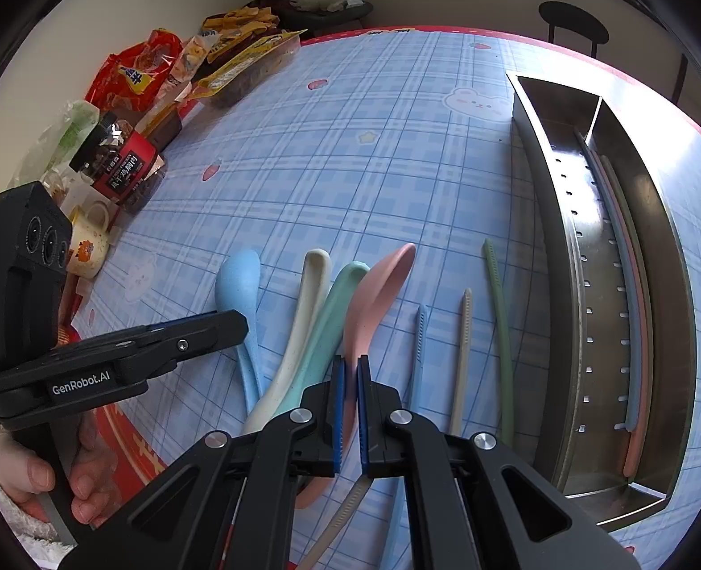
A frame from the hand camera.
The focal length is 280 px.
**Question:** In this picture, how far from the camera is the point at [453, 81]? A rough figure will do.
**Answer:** 8 in.

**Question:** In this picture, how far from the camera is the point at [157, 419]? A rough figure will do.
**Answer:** 6 in.

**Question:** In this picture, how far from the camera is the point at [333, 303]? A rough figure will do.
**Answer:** 6 in.

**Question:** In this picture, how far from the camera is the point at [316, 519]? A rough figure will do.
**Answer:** 4 in.

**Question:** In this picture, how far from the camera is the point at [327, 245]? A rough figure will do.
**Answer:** 7 in.

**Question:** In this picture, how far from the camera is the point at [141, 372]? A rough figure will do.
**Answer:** 3 in.

